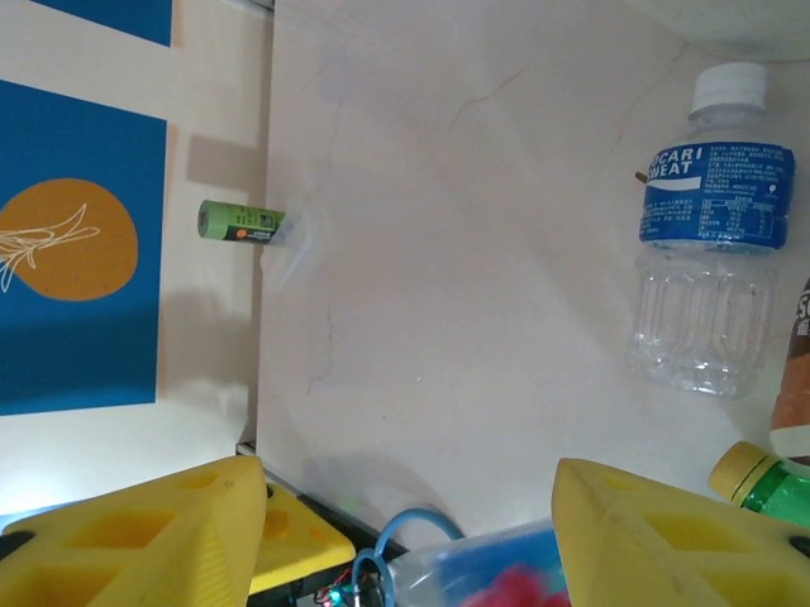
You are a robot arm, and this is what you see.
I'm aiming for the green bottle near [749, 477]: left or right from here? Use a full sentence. Measured against the claw, the green bottle near [749, 477] lies right.
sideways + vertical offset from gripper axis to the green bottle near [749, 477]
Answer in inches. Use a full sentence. The in-plane displacement from the gripper axis to the green bottle near [749, 477] amounts to 6.2 inches to the right and 4.0 inches down.
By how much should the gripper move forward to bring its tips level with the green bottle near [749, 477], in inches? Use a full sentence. Counting only the direction the gripper points, the green bottle near [749, 477] is ahead of the jaw tips by 3.9 inches.
